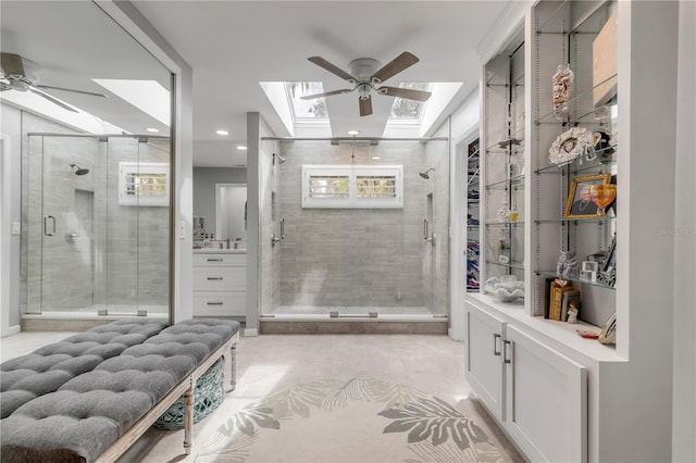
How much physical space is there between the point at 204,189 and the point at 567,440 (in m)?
5.81

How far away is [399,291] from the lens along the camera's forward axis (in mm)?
4371

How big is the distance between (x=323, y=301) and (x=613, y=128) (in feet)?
11.4

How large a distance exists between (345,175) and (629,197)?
11.1 ft

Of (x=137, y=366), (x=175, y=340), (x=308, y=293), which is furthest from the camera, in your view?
(x=308, y=293)

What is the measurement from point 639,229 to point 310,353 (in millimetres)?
2797

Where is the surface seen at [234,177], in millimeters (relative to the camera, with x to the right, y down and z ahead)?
(-1984, -940, 5859)

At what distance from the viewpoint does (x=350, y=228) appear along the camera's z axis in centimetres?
443

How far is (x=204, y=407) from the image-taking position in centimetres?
216

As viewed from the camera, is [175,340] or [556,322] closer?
[556,322]

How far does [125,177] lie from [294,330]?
2476mm

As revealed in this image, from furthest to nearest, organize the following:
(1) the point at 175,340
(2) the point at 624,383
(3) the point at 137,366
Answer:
(1) the point at 175,340
(3) the point at 137,366
(2) the point at 624,383

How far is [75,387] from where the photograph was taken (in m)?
1.39

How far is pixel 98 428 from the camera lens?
1.14m

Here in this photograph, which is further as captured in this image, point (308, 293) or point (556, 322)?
point (308, 293)

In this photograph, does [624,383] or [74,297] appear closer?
[624,383]

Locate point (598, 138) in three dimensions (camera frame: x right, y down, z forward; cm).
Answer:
(115, -43, 154)

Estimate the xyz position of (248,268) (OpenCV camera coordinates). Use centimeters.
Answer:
(-115, 43, 387)

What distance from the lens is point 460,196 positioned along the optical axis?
12.2 ft

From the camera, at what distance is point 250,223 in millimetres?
3869

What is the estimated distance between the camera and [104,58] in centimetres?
202

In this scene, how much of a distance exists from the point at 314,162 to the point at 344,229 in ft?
3.13

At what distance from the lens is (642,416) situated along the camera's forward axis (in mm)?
1201
